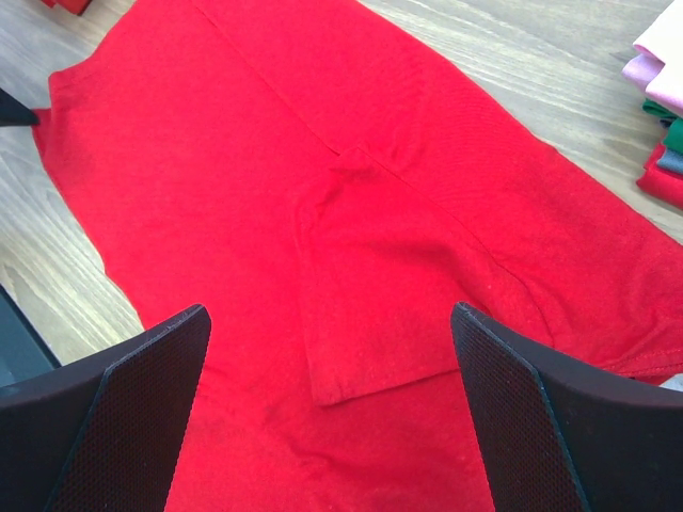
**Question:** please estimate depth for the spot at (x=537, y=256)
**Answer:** around 0.262 m

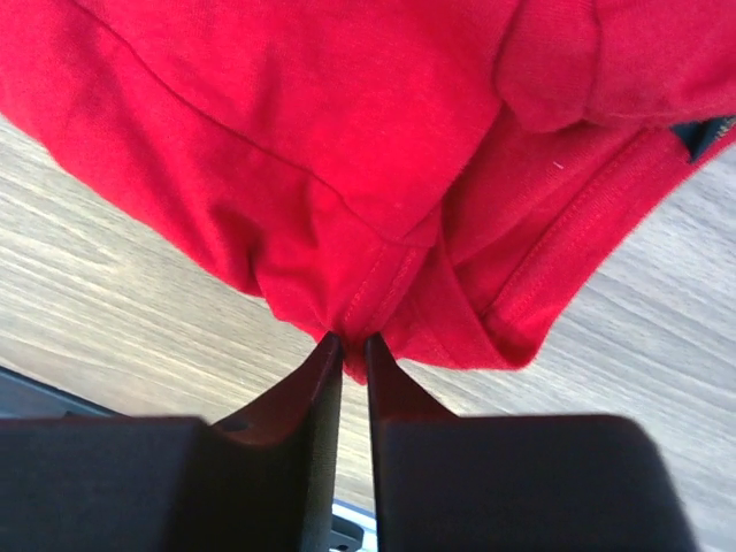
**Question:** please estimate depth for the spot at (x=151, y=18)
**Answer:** around 0.114 m

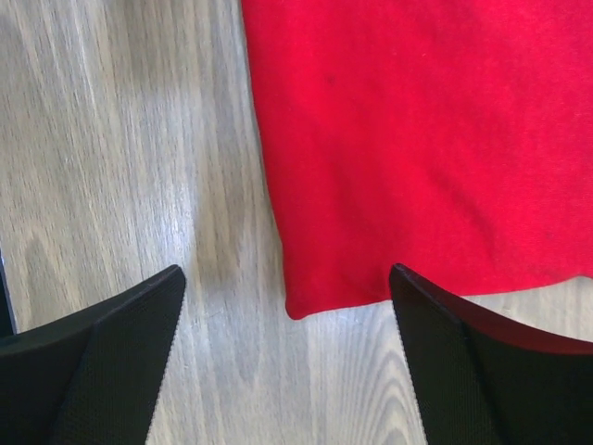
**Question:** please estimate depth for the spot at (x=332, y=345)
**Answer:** around 0.188 m

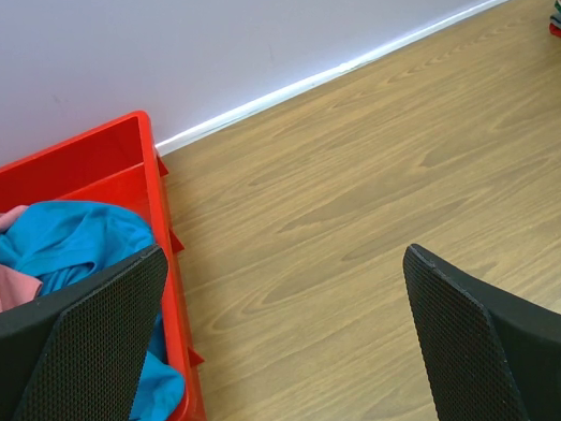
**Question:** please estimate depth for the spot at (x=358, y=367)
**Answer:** around 0.376 m

